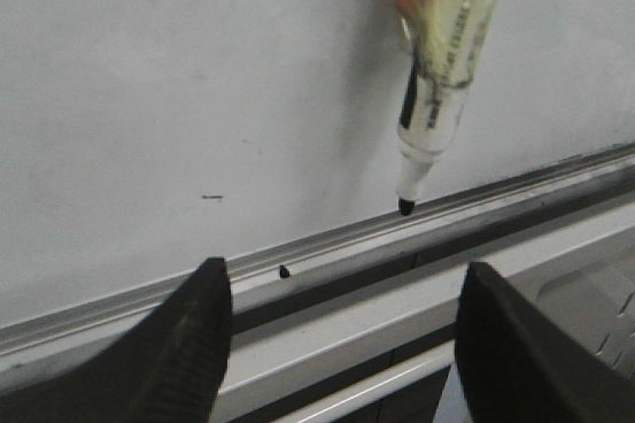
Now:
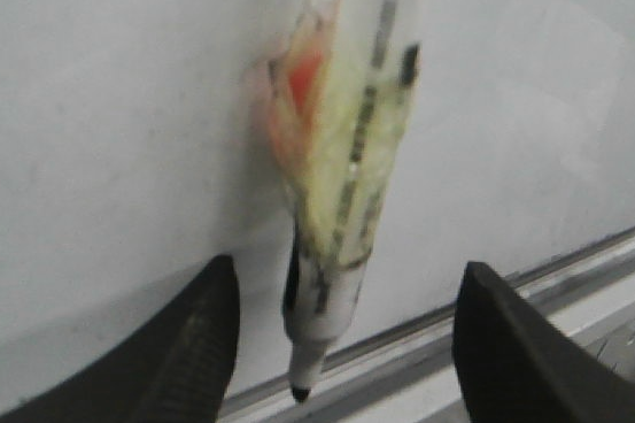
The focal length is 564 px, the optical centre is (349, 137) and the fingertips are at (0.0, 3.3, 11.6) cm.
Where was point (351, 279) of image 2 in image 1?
[457, 99]
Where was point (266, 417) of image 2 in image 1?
[368, 249]
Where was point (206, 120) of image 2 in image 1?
out of view
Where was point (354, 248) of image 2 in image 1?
[462, 70]
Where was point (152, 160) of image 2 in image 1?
[310, 0]
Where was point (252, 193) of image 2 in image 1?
[376, 41]
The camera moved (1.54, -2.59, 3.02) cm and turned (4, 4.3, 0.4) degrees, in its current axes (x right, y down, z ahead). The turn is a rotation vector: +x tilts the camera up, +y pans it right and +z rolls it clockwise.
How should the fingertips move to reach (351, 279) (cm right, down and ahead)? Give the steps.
Match in image 1: (457, 99)
Lens distortion: small
Without the rotation = (457, 99) rotated by (-4, -4.3, -0.4) degrees = (413, 138)
Shift in y = 138 - 279 = -141 px
Pixels from centre = 138 - 137 = 1 px
Depth = (focal length × move down - pixels from centre × move ahead) / shift = (564 × (-2.59) - 1 × 3.02) / (-141) = (-1460.76 - 3.02) / (-141) = -1463.78 / (-141) = 10.4 cm
Right of the camera = (x - centre x) × depth / focal length = (351 - 349) × 10.4 / 564 = 0.0 cm
Down from the camera = (y - centre y) × depth / focal length = (279 - 137) × 10.4 / 564 = 2.6 cm
From the fingertips = (right, down, depth) - fingertips = (0.0, 2.6, 10.4) - (0.0, 3.3, 11.6) = (0.0, -0.7, -1.2) cm
Would the fingertips close on that exact spot? maybe
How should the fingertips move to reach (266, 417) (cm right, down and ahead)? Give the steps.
Match in image 1: (368, 249)
Lens distortion: small
Without the rotation = (368, 249) rotated by (-4, -4.3, -0.4) degrees = (327, 291)
Shift in y = 291 - 417 = -126 px
Pixels from centre = 291 - 137 = 154 px
Depth = (focal length × move down - pixels from centre × move ahead) / shift = (564 × (-2.59) - 154 × 3.02) / (-126) = (-1460.76 - 465.08) / (-126) = -1925.84 / (-126) = 15.3 cm
Right of the camera ≈ -2.2 cm
Down from the camera ≈ 7.4 cm
From the fingertips = (right, down, depth) - fingertips = (-2.2, 7.4, 15.3) - (0.0, 3.3, 11.6) = (-2.2, 4.1, 3.7) cm
Would the fingertips close on that exact spot? no
